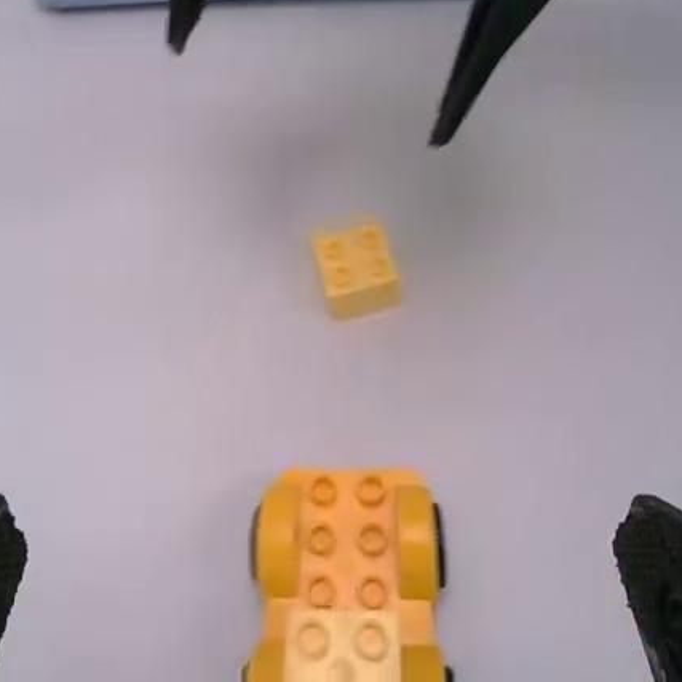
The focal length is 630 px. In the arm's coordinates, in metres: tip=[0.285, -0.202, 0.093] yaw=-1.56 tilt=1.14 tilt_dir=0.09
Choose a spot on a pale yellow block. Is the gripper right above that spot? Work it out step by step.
Pale yellow block: pixel (333, 646)
Where the gripper would land: (375, 645)
Error right in the picture ≈ -0.012 m
Error up in the picture ≈ 0.000 m
Picture right, in the arm's axes = (cos(yaw), sin(yaw)) = (cos(-1.56), sin(-1.56)) = (0.011, -1.000)
Picture up, in the arm's axes = (-sin(yaw), cos(yaw)) = (1.000, 0.011)
Move = error right × picture right + error up × picture up = -0.012 × (0.011, -1.000) + 0.000 × (1.000, 0.011) = (0.000, 0.012) m
Goal = tip + move = (0.285, -0.202) + (0.000, 0.012) = (0.285, -0.190) m
Length of the move = √(0.000² + 0.012²) = 0.012 m
Lined up (within 0.02 m)? 0.012 < 0.02, so yes
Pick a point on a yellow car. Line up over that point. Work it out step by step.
Yellow car: pixel (347, 545)
Where the gripper would land: (375, 645)
Error right in the picture ≈ -0.009 m
Error up in the picture ≈ 0.031 m
Picture right, in the arm's axes = (cos(yaw), sin(yaw)) = (cos(-1.56), sin(-1.56)) = (0.011, -1.000)
Picture up, in the arm's axes = (-sin(yaw), cos(yaw)) = (1.000, 0.011)
Move = error right × picture right + error up × picture up = -0.009 × (0.011, -1.000) + 0.031 × (1.000, 0.011) = (0.031, 0.009) m
Goal = tip + move = (0.285, -0.202) + (0.031, 0.009) = (0.316, -0.193) m
Length of the move = √(0.031² + 0.009²) = 0.032 m
Lined up before the move (within 0.02 m)? 0.032 ≥ 0.02, so no
